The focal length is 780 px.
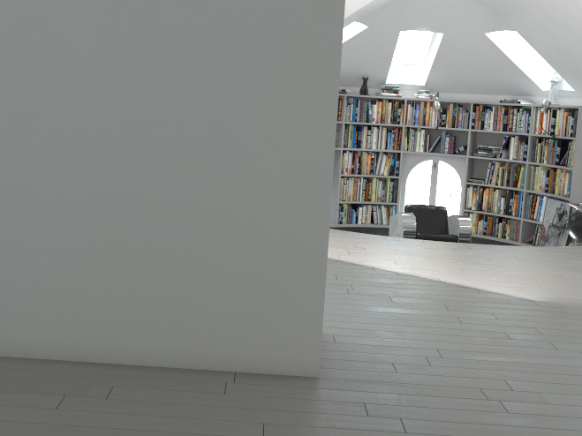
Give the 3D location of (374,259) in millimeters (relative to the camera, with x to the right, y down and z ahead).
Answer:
(654, 326, 6195)

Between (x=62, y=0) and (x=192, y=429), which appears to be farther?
(x=62, y=0)

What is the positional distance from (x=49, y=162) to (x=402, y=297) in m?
2.55

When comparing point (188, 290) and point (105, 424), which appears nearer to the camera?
point (105, 424)

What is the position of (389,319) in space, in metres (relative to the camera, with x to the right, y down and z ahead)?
(0.55, 0.57, 4.49)

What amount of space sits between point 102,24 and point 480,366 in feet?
7.63

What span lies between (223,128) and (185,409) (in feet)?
3.77

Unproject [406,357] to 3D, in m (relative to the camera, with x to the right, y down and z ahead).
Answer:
(0.55, 0.67, 3.83)

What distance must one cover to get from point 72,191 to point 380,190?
28.1 ft

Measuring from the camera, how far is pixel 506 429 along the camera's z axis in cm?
305

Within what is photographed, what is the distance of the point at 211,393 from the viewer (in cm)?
318

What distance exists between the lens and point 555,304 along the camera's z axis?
202 inches

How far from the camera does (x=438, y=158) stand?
11871 mm

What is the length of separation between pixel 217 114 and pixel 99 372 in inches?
47.3

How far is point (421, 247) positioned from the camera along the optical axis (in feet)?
22.6

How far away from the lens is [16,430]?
2705 millimetres

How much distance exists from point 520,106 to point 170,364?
8.67 meters

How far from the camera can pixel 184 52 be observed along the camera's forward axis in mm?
3240

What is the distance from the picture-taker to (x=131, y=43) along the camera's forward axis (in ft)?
10.6

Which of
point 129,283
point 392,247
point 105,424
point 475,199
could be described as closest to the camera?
point 105,424

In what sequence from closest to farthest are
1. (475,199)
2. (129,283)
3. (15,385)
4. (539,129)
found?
(15,385) < (129,283) < (539,129) < (475,199)

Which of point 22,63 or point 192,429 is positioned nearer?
point 192,429

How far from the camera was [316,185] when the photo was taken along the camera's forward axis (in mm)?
3335
